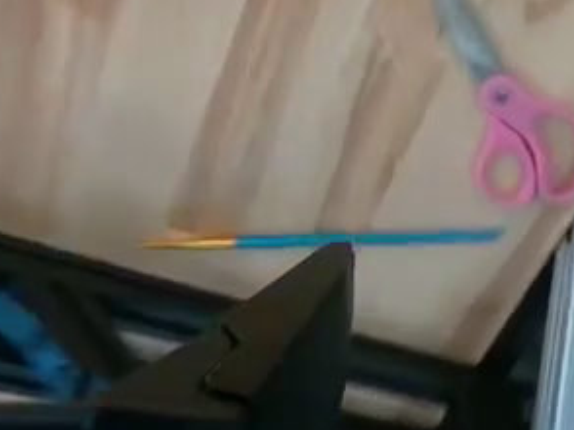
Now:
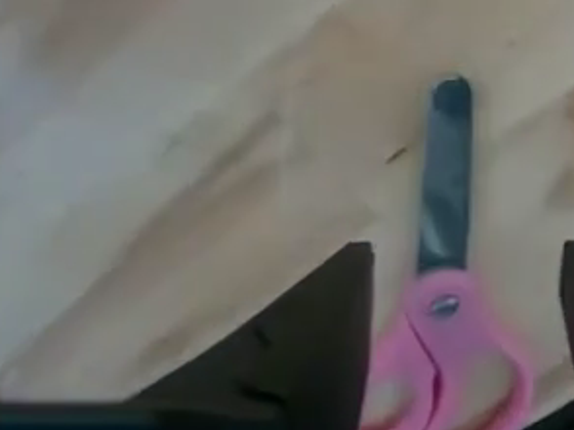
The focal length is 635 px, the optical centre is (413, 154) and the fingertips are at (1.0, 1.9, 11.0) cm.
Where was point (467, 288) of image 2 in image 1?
[504, 76]
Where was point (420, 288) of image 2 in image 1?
[484, 90]
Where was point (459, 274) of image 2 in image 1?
[501, 77]
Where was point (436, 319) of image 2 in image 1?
[499, 101]
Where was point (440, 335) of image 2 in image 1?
[507, 111]
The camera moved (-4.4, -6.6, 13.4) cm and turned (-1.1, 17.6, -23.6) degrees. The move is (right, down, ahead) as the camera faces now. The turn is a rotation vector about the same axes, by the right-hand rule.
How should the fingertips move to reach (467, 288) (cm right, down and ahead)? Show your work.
In image 1: (504, 76)
Lens distortion: small
Corrected for the turn = (504, 76) rotated by (1.1, -17.6, 23.6) degrees = (339, 67)
Disparity in y = 67 − 288 = -221 px
Pixels from centre = 67 − 154 = -87 px
Depth = (focal length × move down − pixels from centre × move ahead) ÷ disparity = (635 × (-6.6) − (-87) × 13.4) ÷ (-221) = (-4191 − (-1165.8)) ÷ (-221) = -3025.2 ÷ (-221) = 13.7 cm
Right of the camera = (x − centre x) × depth ÷ focal length = (467 − 413) × 13.7 ÷ 635 = 1.2 cm
Down from the camera = (y − centre y) × depth ÷ focal length = (288 − 154) × 13.7 ÷ 635 = 2.9 cm
From the fingertips = (right, down, depth) − fingertips = (1.2, 2.9, 13.7) − (1.0, 1.9, 11.0) = (0.2, 1.0, 2.7) cm
Between the fingers? no
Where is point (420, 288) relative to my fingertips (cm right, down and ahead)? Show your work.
In image 1: (484, 90)
Lens distortion: small
Corrected for the turn = (484, 90) rotated by (1.1, -17.6, 23.6) degrees = (315, 71)
Disparity in y = 71 − 288 = -217 px
Pixels from centre = 71 − 154 = -83 px
Depth = (focal length × move down − pixels from centre × move ahead) ÷ disparity = (635 × (-6.6) − (-83) × 13.4) ÷ (-217) = (-4191 − (-1112.2)) ÷ (-217) = -3078.8 ÷ (-217) = 14.2 cm
Right of the camera = (x − centre x) × depth ÷ focal length = (420 − 413) × 14.2 ÷ 635 = 0.2 cm
Down from the camera = (y − centre y) × depth ÷ focal length = (288 − 154) × 14.2 ÷ 635 = 3.0 cm
From the fingertips = (right, down, depth) − fingertips = (0.2, 3.0, 14.2) − (1.0, 1.9, 11.0) = (-0.8, 1.1, 3.2) cm
Between the fingers? no
